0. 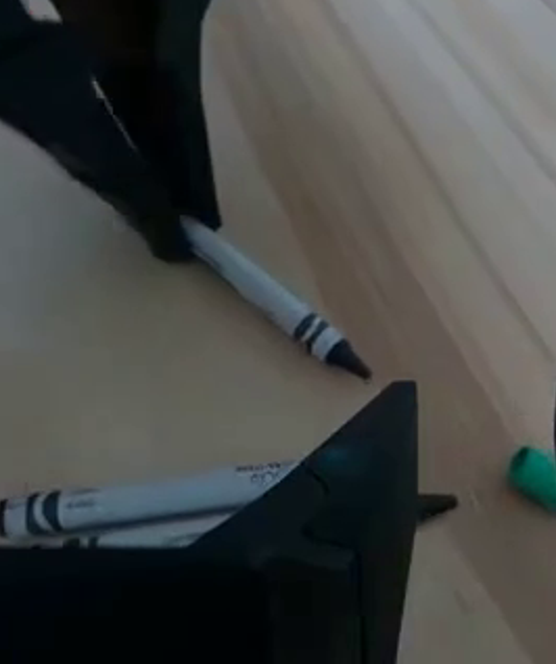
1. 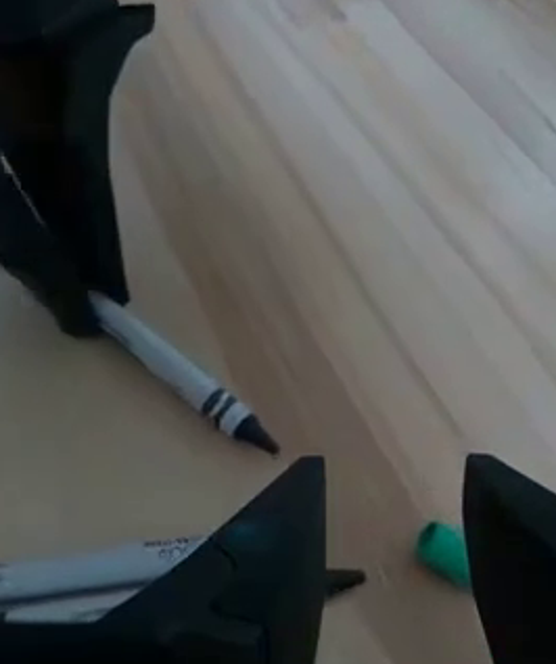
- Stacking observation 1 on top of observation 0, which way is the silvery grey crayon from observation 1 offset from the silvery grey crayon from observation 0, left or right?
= left
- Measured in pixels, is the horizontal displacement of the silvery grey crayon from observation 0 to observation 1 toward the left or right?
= left
